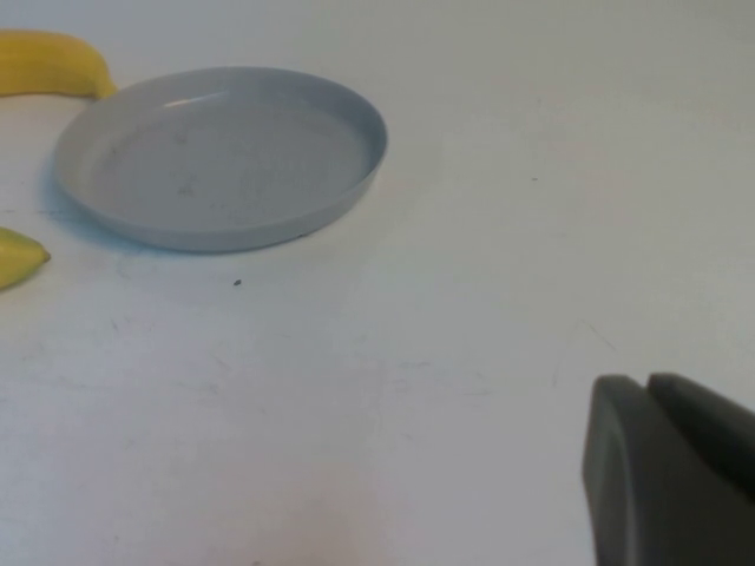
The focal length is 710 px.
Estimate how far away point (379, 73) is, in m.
0.548
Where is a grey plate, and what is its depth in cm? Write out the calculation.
Pixel: (234, 158)
Opposite edges: (56, 159), (381, 159)
Apparent span = 381 - 56 = 325 px
Physical span ≈ 18.7 cm
Distance = focal length * physical span / apparent span = 710 * 18.7 / 325 = 40.9 cm
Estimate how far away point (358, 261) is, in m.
0.375
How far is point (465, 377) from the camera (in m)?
0.315
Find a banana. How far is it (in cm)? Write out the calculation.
Pixel: (40, 61)
Opposite edges: (57, 94), (59, 33)
Apparent span = sqrt((59 - 57)^2 + (94 - 33)^2) = 61 px
Physical span ≈ 4.0 cm
Distance = focal length * physical span / apparent span = 710 * 4.0 / 61 = 46.6 cm
